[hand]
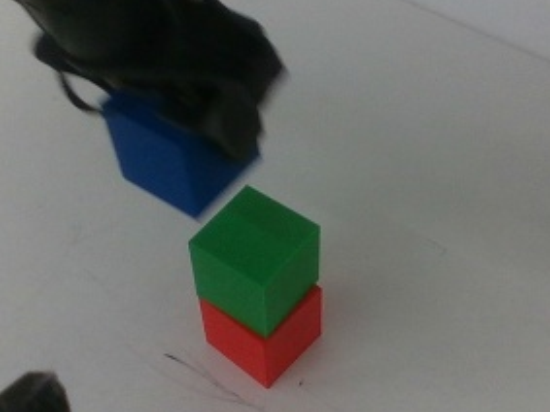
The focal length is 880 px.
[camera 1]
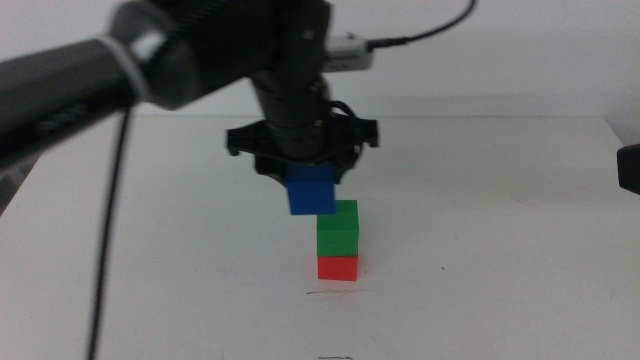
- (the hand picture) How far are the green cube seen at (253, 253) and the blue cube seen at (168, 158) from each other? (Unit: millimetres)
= 99
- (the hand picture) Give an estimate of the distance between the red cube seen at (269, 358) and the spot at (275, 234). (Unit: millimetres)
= 81
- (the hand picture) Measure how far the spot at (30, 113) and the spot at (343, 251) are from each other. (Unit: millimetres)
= 262
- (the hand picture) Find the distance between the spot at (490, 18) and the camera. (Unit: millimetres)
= 702
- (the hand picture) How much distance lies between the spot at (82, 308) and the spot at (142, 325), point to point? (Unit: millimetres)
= 41
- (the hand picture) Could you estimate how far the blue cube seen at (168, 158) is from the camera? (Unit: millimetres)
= 366
